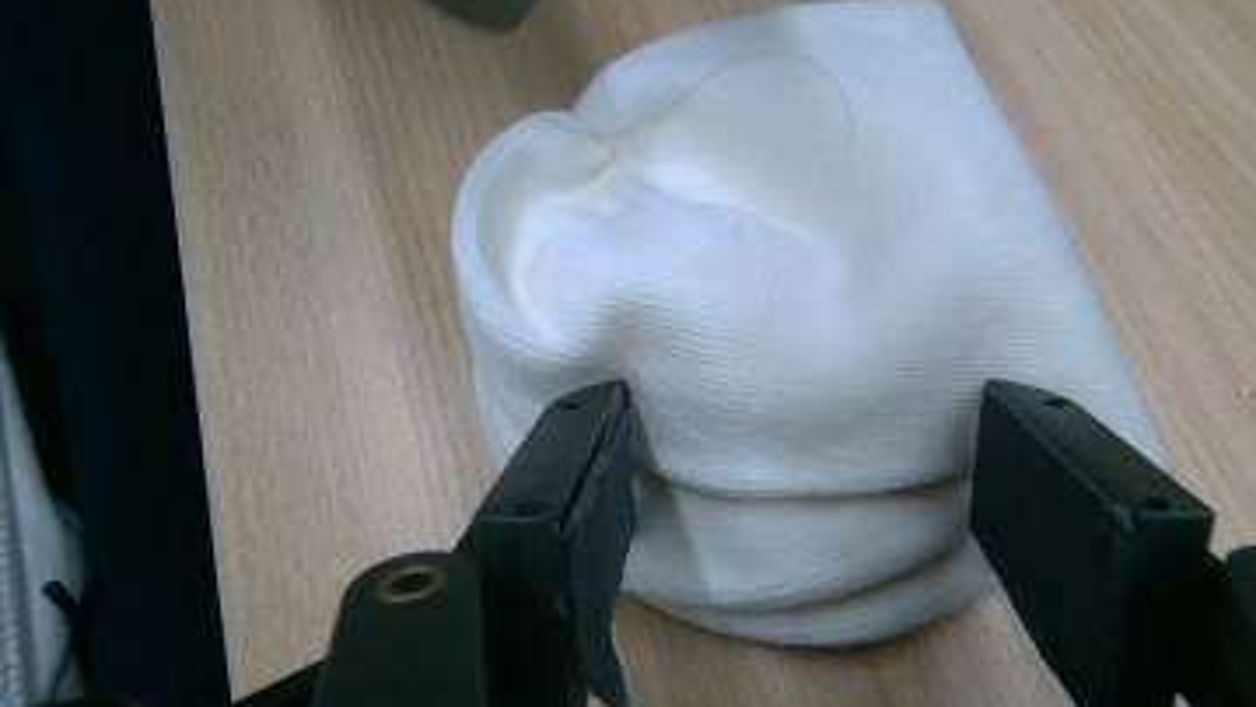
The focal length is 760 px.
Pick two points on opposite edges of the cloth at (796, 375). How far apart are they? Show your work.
Actual size ≈ 8.6 cm
Edges: (634, 51), (920, 623)
Size in the image = sqrt((920 - 634)^2 + (623 - 51)^2) = 640 px
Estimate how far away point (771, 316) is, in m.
0.086
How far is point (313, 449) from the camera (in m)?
0.118
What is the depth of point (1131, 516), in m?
0.063
